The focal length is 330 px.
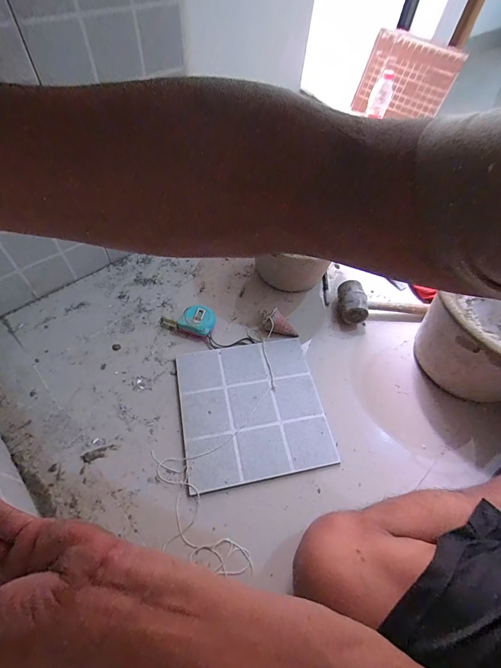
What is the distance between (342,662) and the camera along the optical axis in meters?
0.22

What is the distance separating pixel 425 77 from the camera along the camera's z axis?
118.2 centimetres

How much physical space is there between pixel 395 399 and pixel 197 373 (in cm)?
38.4

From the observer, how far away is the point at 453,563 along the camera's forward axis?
36.1cm

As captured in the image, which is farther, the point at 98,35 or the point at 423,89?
the point at 423,89

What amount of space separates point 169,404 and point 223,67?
75.5 cm

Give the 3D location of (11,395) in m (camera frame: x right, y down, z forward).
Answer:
(-0.423, 0.108, 0.576)

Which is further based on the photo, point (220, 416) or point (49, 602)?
point (220, 416)

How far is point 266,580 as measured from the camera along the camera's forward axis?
453 millimetres

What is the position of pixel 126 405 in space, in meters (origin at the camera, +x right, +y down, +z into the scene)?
(-0.221, 0.128, 0.579)

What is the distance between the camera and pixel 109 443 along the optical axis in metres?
0.54

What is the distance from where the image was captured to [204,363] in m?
0.62

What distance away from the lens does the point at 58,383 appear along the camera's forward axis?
59.3 centimetres

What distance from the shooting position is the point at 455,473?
54.7cm

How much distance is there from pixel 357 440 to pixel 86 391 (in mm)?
491

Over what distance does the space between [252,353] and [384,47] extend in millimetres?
1311

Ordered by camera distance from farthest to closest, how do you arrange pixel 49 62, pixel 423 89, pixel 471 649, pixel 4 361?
1. pixel 423 89
2. pixel 4 361
3. pixel 49 62
4. pixel 471 649

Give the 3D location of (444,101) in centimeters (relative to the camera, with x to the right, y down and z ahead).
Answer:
(66.1, -79.2, 111.1)

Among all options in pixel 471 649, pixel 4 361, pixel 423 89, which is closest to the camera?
pixel 471 649

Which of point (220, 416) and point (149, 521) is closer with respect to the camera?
point (149, 521)

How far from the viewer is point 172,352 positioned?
25.42 inches

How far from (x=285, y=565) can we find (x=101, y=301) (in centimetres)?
58.6

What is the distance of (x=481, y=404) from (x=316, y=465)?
0.34 meters
